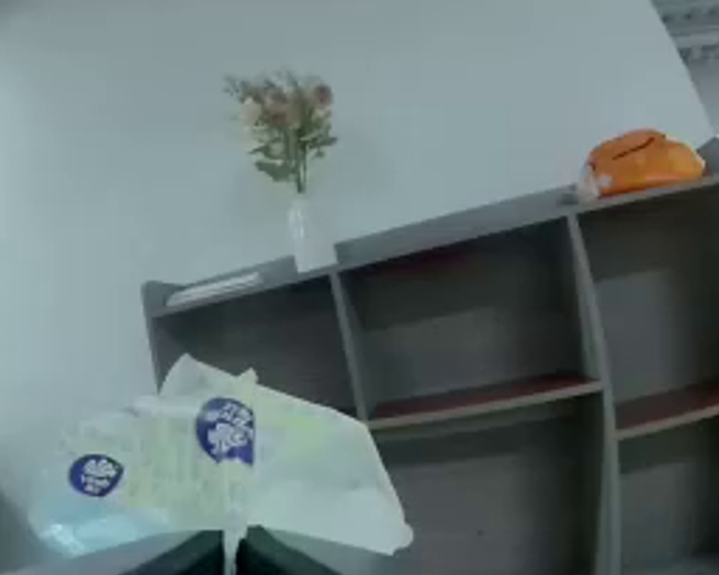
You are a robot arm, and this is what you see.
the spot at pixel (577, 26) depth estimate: 0.690 m
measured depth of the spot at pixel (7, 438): 0.825 m
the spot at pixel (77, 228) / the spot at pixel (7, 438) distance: 0.618 m
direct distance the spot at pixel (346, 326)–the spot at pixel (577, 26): 0.662 m
